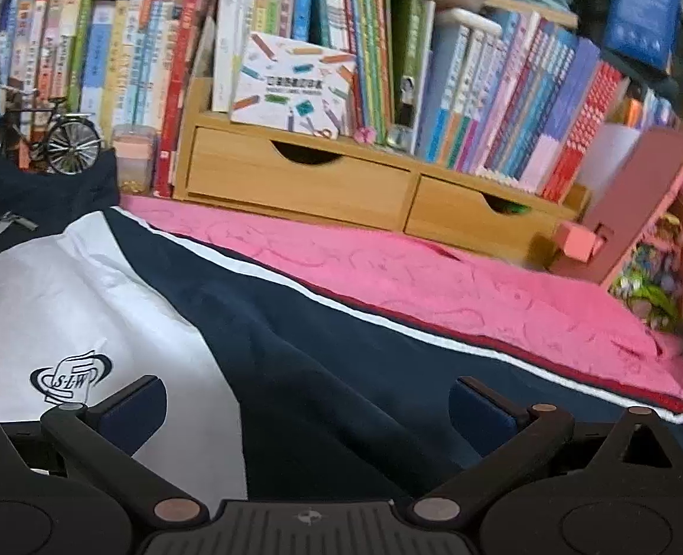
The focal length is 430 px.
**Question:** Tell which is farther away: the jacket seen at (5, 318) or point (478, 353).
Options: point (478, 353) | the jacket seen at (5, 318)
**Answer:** point (478, 353)

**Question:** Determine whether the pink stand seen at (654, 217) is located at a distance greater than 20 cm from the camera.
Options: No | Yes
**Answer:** Yes

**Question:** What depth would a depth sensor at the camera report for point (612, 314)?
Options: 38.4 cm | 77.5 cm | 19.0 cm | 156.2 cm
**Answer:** 38.4 cm

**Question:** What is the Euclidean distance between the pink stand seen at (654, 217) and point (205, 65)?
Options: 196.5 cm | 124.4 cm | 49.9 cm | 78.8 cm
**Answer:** 49.9 cm

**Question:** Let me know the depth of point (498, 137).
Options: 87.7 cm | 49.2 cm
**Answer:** 49.2 cm

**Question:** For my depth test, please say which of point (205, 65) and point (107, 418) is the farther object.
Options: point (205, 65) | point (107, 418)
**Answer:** point (205, 65)

